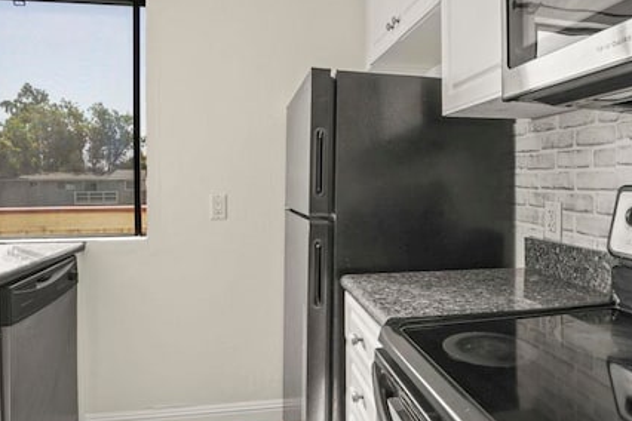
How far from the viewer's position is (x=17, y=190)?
7.70 feet

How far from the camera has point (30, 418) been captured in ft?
5.79

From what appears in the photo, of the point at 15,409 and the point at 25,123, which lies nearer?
the point at 15,409

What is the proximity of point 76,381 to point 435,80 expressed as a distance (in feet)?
6.80

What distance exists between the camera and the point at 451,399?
0.70 metres

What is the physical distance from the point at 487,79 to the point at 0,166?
2282mm

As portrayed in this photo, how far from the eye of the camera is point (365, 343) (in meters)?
1.26

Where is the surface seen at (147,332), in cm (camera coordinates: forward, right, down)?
(233, -81, 58)

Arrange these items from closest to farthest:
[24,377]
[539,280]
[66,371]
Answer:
[539,280], [24,377], [66,371]

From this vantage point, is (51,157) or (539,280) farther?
(51,157)

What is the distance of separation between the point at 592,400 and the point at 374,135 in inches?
40.7

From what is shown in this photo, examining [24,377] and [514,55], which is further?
[24,377]

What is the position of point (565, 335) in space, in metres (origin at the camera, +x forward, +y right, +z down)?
(0.96, 0.51, 0.25)

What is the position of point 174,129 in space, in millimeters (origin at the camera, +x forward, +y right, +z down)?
(2275, -684, -396)

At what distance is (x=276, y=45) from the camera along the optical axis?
2.32 metres

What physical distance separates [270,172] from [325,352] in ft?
3.46

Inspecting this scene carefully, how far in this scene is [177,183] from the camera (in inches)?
90.5

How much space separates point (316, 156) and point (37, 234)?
5.33 feet

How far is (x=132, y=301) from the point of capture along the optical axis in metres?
2.31

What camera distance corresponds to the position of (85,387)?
2300 mm

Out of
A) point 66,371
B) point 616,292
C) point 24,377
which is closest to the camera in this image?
point 616,292

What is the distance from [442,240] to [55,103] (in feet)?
6.46

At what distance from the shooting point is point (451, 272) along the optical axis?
1.57 m
